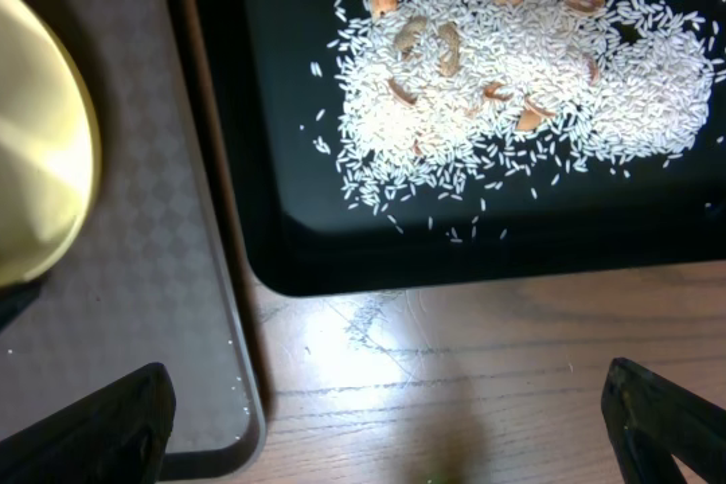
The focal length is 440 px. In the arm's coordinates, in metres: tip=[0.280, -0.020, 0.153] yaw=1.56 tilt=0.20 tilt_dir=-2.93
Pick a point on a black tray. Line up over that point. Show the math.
Black tray: pixel (719, 207)
Spot straight below the gripper: (393, 234)
Error right in the image ~ 0.180 m
Error up in the image ~ 0.019 m
Image right, in the arm's axes = (cos(yaw), sin(yaw)) = (cos(1.56), sin(1.56)) = (0.011, 1.000)
Image up, in the arm's axes = (-sin(yaw), cos(yaw)) = (-1.000, 0.011)
Move = error right * image right + error up * image up = 0.180 * (0.011, 1.000) + 0.019 * (-1.000, 0.011) = (-0.017, 0.180) m
Goal = tip + move = (0.280, -0.020) + (-0.017, 0.180) = (0.263, 0.160) m
Length of the move = sqrt((-0.017)**2 + 0.180**2) = 0.181 m
Lined up before moving (within 0.02 m)? 0.181 >= 0.02, so no
